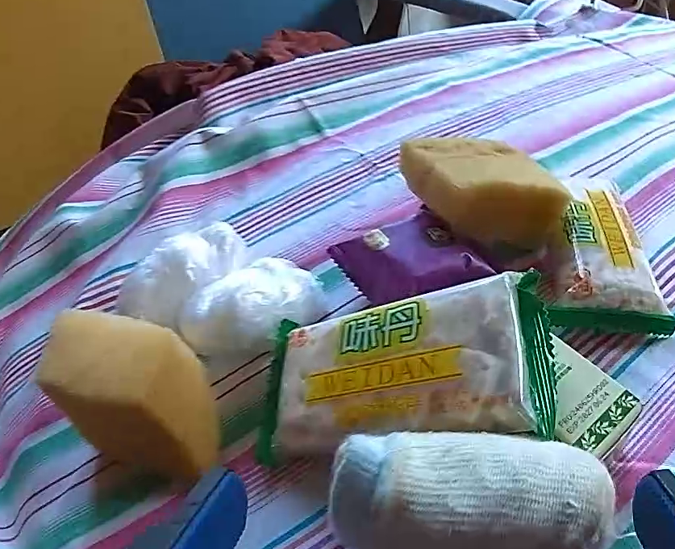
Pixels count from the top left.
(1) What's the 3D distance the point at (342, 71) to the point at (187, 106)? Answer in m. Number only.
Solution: 0.130
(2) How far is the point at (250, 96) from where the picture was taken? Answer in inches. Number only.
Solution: 14.5
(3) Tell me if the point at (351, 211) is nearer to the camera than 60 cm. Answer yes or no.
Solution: yes
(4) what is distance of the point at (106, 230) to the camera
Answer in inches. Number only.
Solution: 11.6
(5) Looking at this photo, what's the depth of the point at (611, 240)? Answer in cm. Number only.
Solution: 20.4
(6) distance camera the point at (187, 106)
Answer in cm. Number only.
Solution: 37.7
